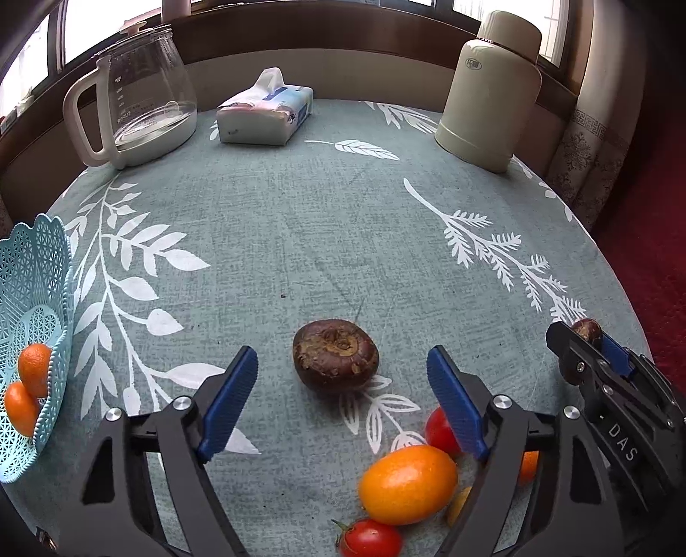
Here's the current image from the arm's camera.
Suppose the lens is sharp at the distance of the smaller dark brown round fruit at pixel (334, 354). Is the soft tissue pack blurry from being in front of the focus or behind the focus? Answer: behind the focus
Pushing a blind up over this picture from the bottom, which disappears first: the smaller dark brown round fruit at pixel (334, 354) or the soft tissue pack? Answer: the smaller dark brown round fruit
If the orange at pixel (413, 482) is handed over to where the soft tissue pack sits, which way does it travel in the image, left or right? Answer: left
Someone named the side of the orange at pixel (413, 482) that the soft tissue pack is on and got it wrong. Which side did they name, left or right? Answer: right
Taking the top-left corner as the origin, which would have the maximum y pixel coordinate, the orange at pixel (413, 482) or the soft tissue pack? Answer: the orange
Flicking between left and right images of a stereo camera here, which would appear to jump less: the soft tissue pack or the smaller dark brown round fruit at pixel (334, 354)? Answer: the soft tissue pack
